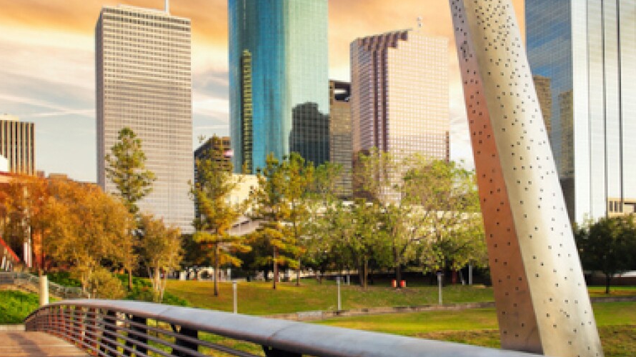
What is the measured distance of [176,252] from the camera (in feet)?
169

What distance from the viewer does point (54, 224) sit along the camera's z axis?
1931 inches

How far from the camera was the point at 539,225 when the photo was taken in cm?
641

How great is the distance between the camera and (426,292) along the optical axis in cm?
6038

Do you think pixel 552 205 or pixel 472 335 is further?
pixel 472 335

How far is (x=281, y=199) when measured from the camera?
62.1 m

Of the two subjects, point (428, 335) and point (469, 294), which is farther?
point (469, 294)

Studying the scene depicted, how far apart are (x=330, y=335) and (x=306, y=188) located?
64.0 m

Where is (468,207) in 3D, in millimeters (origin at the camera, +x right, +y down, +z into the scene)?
(13452, 2598, 65887)

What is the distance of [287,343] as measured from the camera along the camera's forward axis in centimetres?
462

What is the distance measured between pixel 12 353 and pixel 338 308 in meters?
38.4

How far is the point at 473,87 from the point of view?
22.4ft

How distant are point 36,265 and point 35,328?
3953cm

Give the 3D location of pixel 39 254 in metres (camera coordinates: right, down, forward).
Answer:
(-22.16, 6.02, 62.45)

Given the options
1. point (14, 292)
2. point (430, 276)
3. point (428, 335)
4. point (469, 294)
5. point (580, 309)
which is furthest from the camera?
point (430, 276)

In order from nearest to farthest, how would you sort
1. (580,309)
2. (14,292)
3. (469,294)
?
(580,309)
(14,292)
(469,294)

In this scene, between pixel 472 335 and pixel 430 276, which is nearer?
pixel 472 335

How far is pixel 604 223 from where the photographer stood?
247 ft

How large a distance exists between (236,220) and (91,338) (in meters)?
46.7

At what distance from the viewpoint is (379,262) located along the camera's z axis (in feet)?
216

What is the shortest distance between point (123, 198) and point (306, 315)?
2101 cm

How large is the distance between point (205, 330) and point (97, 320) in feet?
24.4

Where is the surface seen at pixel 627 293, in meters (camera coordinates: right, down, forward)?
(30.79, 11.45, 72.45)
